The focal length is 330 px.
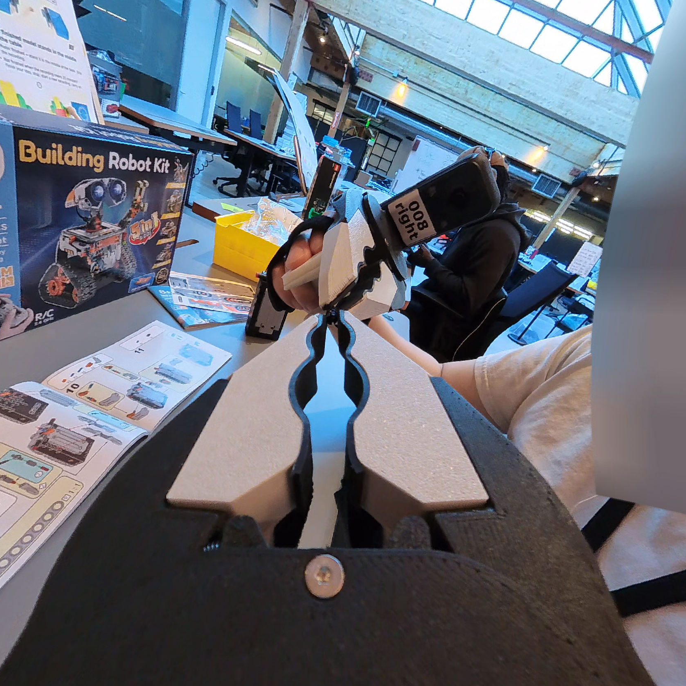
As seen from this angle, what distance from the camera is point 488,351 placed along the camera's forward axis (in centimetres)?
328.1

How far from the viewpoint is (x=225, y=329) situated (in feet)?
1.806

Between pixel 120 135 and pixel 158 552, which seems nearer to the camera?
pixel 158 552

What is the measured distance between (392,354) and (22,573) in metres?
0.297

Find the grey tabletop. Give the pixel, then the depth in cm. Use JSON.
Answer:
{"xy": [46, 352], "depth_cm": 36.8}

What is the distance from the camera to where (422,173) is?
12.404 feet

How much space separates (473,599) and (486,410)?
1.322ft

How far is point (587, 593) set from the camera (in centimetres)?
5.2

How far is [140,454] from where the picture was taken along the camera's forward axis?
72 millimetres

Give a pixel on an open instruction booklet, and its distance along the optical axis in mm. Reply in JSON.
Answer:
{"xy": [63, 416], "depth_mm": 295}

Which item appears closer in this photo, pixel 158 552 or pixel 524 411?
pixel 158 552

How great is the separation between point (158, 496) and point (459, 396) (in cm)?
7.4

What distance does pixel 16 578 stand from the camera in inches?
8.37

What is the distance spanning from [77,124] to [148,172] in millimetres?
85

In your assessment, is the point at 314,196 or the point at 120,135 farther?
the point at 314,196

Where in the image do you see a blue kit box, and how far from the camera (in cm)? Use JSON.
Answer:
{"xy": [59, 224], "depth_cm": 35.5}

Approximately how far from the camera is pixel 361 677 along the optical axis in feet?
0.134

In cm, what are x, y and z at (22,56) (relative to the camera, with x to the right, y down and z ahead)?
(-38.2, -34.2, 38.6)

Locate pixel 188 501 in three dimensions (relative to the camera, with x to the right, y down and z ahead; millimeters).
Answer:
(-30, 31, 64)

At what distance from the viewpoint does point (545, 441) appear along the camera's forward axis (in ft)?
1.093
